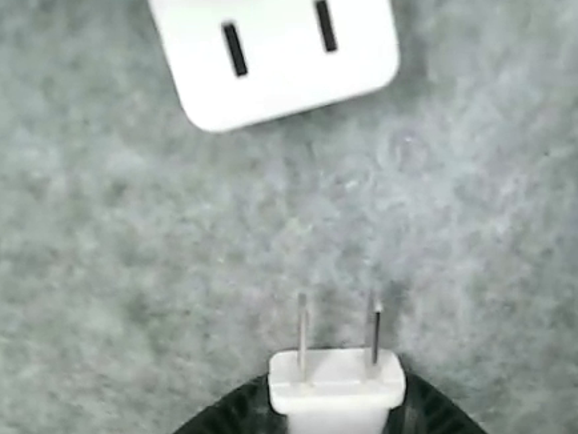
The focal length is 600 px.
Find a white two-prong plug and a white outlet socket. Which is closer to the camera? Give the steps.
White two-prong plug: at (334, 386), depth ~ 10.7 cm
White outlet socket: at (276, 35), depth ~ 7.7 cm
Depths: 7.7 < 10.7
Answer: white outlet socket
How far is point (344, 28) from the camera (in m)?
0.08
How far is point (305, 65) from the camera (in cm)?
7.9
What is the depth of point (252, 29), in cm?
7.7
